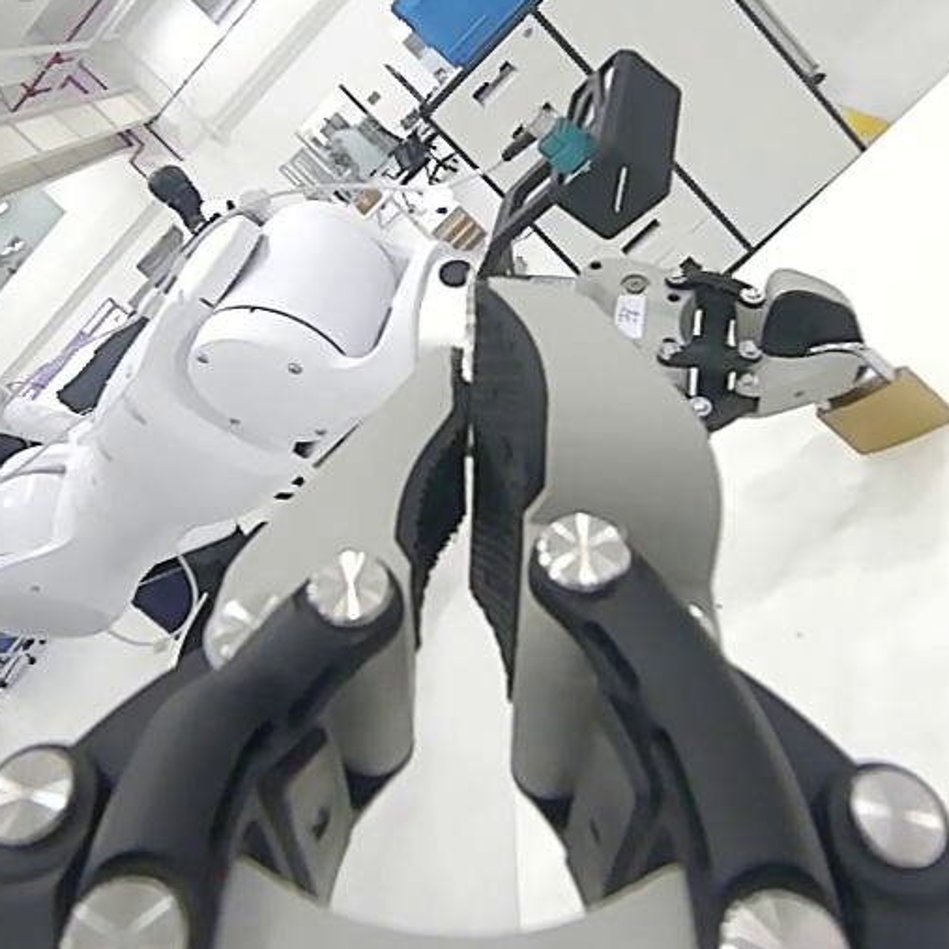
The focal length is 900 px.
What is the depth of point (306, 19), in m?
6.29
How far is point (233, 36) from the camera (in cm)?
628.8
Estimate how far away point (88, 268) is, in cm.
600.7
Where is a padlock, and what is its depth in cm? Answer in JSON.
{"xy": [886, 407], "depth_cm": 37.7}
